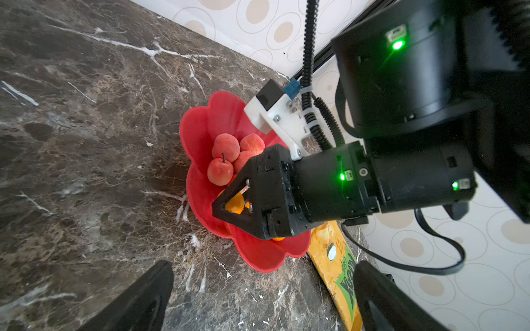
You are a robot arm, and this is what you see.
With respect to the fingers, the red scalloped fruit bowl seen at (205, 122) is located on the left.
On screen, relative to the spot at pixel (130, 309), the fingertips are higher.
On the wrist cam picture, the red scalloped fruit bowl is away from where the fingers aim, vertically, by 23 mm up.
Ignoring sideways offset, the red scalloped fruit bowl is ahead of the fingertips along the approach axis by 188 mm.
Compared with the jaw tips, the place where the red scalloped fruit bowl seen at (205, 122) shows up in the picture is higher.
